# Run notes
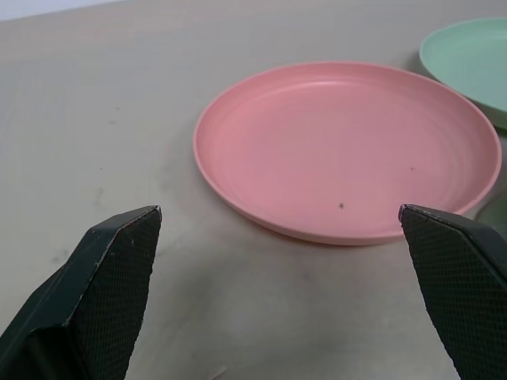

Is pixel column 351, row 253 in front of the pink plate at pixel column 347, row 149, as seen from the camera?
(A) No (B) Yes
B
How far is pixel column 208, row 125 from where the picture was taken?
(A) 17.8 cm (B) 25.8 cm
B
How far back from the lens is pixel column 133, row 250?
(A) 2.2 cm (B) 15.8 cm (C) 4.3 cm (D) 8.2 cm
D
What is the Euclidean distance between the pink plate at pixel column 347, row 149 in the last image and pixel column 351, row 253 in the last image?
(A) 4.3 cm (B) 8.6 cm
B
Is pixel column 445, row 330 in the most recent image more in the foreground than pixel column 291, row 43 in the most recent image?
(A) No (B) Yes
B
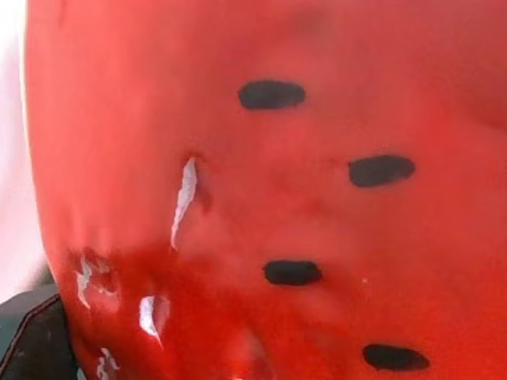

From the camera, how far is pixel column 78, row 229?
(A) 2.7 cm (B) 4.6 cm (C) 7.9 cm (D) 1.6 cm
C
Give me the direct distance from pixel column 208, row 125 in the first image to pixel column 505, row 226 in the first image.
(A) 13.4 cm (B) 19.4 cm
B
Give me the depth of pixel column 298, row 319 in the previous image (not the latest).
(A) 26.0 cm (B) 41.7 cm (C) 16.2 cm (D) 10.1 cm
C
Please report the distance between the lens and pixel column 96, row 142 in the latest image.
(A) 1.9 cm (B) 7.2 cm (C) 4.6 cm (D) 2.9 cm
B
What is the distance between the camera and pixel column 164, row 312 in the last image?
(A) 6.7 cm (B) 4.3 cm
A
